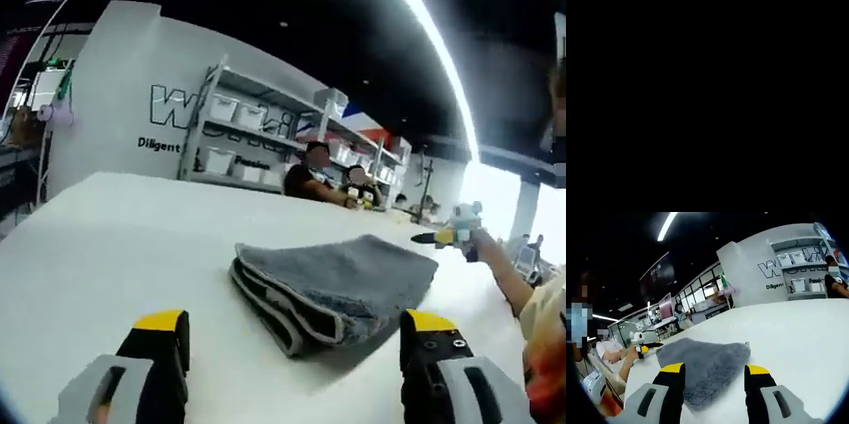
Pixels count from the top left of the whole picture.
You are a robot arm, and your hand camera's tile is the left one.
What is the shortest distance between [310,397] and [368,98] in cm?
431.1

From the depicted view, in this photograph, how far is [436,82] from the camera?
2.218m

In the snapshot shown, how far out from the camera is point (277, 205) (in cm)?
85.2

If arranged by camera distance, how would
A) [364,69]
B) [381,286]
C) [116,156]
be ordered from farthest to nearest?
[364,69] → [116,156] → [381,286]

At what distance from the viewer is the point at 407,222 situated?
5.243 feet

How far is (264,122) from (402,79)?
220.7 centimetres

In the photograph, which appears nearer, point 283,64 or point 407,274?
point 407,274

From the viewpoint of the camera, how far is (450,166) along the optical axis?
178.89 inches

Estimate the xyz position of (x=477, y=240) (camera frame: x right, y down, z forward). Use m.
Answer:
(0.443, 0.064, 0.354)

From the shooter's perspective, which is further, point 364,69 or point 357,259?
point 364,69

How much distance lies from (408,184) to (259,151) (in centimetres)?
429.2

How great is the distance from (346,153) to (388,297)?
3.267 m

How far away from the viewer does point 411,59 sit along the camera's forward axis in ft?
6.463

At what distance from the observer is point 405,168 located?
499.4 cm

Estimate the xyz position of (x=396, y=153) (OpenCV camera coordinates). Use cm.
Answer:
(280.1, -149.8, 483.7)

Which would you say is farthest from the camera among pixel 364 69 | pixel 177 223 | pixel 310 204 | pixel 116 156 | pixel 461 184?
pixel 461 184

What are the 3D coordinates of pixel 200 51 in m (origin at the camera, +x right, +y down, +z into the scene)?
(-1.050, -1.986, 2.040)

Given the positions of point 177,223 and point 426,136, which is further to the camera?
point 426,136

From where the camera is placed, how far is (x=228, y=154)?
2.267 meters

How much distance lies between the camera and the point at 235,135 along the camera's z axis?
2718 millimetres

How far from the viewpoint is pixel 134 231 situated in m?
0.282

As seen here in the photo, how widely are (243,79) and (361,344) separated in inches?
99.18

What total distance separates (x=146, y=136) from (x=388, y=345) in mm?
2698
